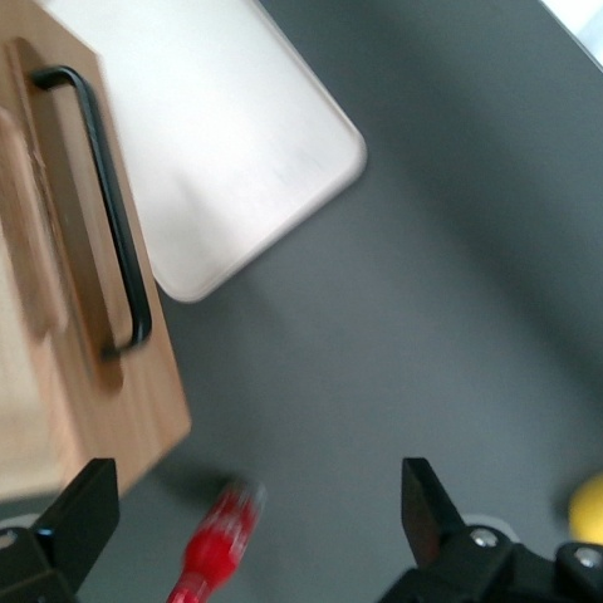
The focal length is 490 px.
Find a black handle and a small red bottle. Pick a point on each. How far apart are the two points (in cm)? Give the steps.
Black handle: pixel (54, 76), depth: about 25.1 cm
Small red bottle: pixel (216, 547), depth: about 43.6 cm
Difference across the image: about 34.6 cm
Depth difference = 43.6 - 25.1 = 18.5 cm
Straight-line distance = sqrt(difference across the image^2 + depth difference^2) = sqrt(34.6^2 + 18.5^2) = 39.2 cm
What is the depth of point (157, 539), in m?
0.58
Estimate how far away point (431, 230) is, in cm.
50.7
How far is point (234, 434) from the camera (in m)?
0.56
